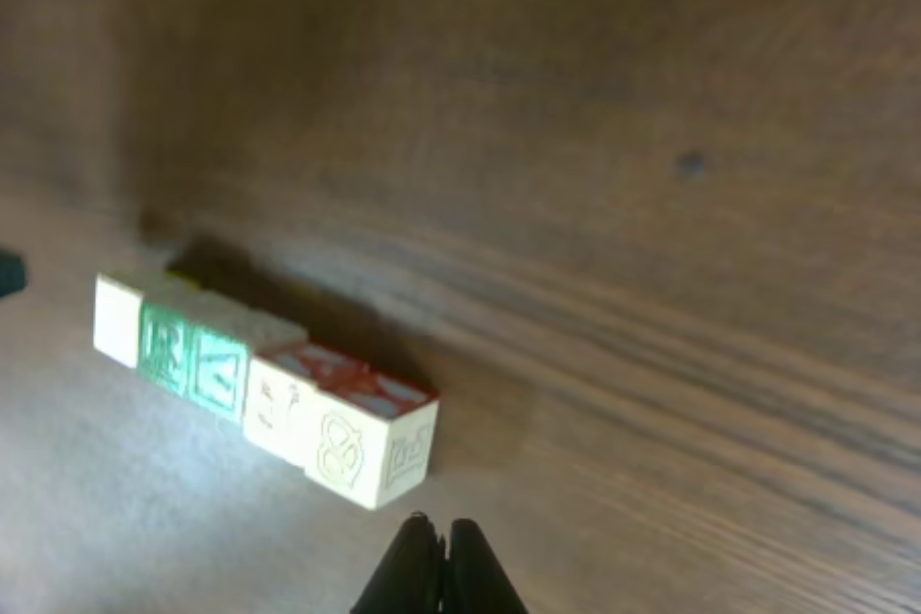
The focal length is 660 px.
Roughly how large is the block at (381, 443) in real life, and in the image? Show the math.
Real size ≈ 4.3 cm
Edge pixels: (304, 413), (425, 461)
Apparent size = sqrt((425 - 304)^2 + (461 - 413)^2) = 130 px
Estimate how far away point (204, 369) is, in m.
0.24
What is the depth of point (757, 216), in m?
0.16
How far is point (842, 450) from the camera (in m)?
0.16
